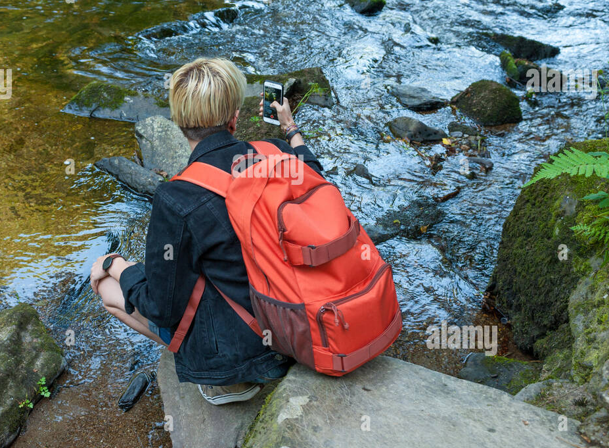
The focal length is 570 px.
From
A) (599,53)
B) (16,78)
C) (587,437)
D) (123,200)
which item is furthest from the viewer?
(599,53)

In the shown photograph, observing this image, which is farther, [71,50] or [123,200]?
[71,50]

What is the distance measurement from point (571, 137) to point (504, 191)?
1.62 metres

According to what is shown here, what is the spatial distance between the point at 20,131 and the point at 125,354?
3.59 meters

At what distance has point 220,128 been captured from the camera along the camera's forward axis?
9.88 ft

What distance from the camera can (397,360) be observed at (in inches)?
127

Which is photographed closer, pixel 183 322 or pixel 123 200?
pixel 183 322

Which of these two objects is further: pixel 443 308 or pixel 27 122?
pixel 27 122

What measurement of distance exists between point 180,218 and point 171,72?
5747mm

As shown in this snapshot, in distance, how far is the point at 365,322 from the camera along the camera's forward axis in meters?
2.81

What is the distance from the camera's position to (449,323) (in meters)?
4.54

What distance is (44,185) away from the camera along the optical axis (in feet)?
18.5

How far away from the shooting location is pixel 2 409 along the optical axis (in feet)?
11.4

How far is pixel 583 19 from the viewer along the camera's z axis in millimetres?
9937

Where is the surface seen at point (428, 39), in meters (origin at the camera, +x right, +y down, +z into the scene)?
(2.01, -2.99, 9.27)

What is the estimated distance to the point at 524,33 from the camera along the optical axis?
9471mm

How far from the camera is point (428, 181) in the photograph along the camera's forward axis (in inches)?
241

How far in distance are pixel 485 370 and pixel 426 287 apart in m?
1.02

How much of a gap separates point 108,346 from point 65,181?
2294mm

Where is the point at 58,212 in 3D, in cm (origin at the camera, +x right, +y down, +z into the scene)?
(-237, -11, 537)

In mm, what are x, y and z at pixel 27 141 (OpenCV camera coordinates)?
(-3115, -930, 6210)

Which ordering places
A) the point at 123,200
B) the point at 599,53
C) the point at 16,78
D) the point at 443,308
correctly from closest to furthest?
the point at 443,308 → the point at 123,200 → the point at 16,78 → the point at 599,53

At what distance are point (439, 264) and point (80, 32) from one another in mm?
6754
